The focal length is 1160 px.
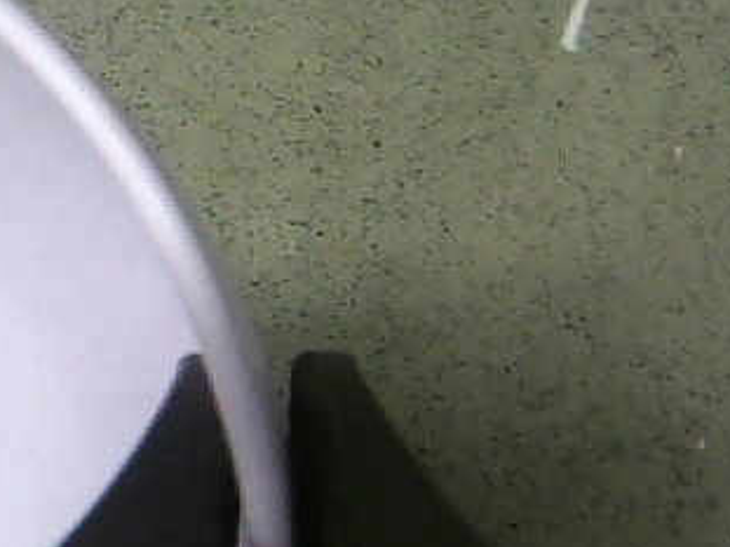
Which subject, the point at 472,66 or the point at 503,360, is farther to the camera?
the point at 472,66

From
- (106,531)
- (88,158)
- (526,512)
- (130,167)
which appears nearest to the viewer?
(106,531)

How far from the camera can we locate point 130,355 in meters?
0.142

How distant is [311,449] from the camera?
9.8 centimetres

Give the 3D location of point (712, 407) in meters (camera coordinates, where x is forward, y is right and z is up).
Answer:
(0.412, 0.116, -0.044)

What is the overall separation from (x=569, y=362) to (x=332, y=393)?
0.315 m

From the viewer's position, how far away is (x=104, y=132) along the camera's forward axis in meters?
0.108

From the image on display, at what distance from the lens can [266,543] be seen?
9.8 centimetres

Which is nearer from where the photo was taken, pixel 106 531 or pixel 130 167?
pixel 106 531

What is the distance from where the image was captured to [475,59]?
457 mm

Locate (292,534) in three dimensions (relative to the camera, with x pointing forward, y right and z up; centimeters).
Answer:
(10.1, -0.6, -2.2)

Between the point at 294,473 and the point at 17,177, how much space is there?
0.056m

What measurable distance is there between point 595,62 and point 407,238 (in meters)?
0.109

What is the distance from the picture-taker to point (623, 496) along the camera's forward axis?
0.398 metres

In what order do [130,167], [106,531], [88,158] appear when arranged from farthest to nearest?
1. [88,158]
2. [130,167]
3. [106,531]

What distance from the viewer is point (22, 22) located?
0.348 feet

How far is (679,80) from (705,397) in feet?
0.414

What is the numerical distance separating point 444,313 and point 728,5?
181 mm

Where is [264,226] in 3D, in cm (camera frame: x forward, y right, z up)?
(42.1, -3.6, 1.7)

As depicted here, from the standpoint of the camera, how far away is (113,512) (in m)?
0.087

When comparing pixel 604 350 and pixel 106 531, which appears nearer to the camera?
pixel 106 531

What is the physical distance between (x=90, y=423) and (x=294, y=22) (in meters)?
0.330

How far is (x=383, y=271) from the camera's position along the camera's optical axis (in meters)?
0.420
